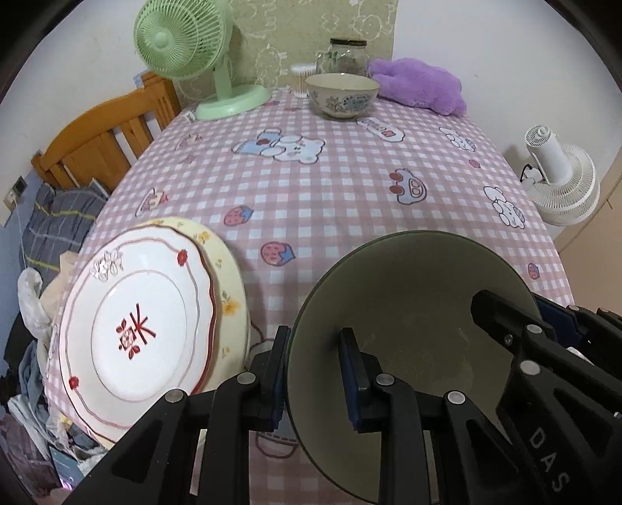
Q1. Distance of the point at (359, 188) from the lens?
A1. It's 25.6 cm away.

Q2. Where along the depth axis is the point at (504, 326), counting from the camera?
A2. Its depth is about 7.7 cm.

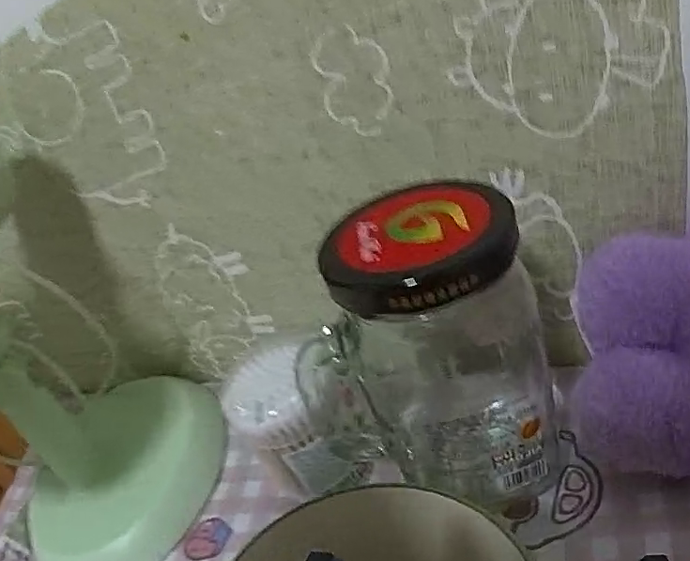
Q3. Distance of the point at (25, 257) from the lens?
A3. It's 40.0 cm away.

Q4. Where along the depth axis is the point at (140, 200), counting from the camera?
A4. Its depth is about 34.1 cm.

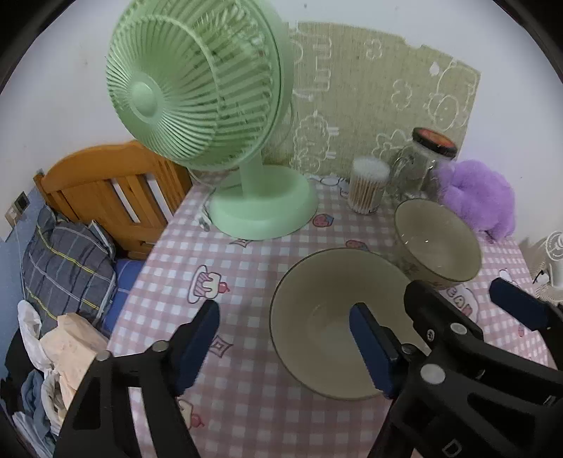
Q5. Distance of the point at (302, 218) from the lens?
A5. It's 30.7 cm away.

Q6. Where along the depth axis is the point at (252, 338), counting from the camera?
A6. Its depth is about 20.9 cm.

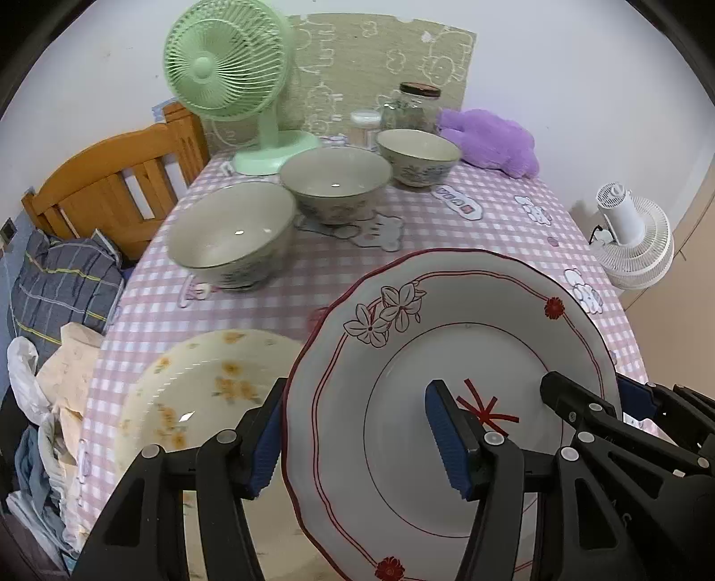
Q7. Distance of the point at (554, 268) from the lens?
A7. It's 31.0 cm away.

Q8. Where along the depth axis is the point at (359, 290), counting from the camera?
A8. Its depth is about 12.1 cm.

